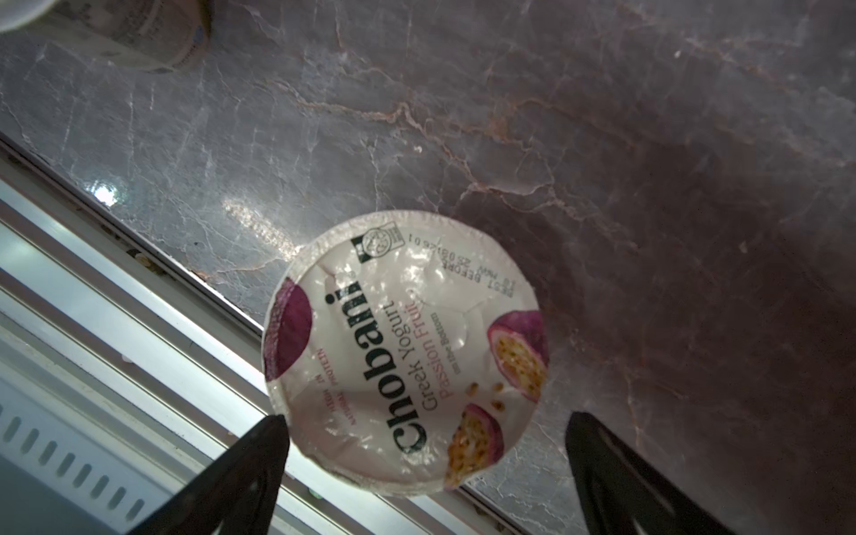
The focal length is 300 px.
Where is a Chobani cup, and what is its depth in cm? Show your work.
Location: (403, 352)
Opposite edges: (331, 228), (476, 473)
Size in the image = √((476 − 331)² + (473 − 228)²) = 285 px
Real size ≈ 8.3 cm
Depth = focal length × real size / size in the image = 300 × 8.3 / 285 = 8.7 cm
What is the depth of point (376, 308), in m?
0.089
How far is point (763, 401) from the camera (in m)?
0.165
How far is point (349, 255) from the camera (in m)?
0.088
